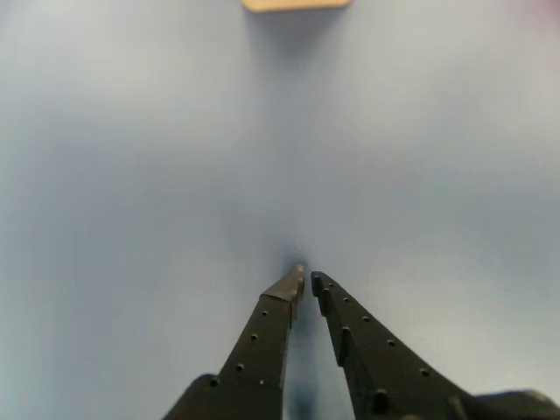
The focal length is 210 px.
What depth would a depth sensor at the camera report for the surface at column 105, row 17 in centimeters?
approx. 13 centimetres
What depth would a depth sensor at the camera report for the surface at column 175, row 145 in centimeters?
approx. 13 centimetres
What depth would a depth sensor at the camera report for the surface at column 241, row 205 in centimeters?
approx. 13 centimetres
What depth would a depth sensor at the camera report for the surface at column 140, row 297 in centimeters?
approx. 13 centimetres
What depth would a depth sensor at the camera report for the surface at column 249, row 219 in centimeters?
approx. 13 centimetres
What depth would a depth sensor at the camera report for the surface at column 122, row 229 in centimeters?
approx. 13 centimetres
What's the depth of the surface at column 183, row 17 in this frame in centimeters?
approx. 13 centimetres
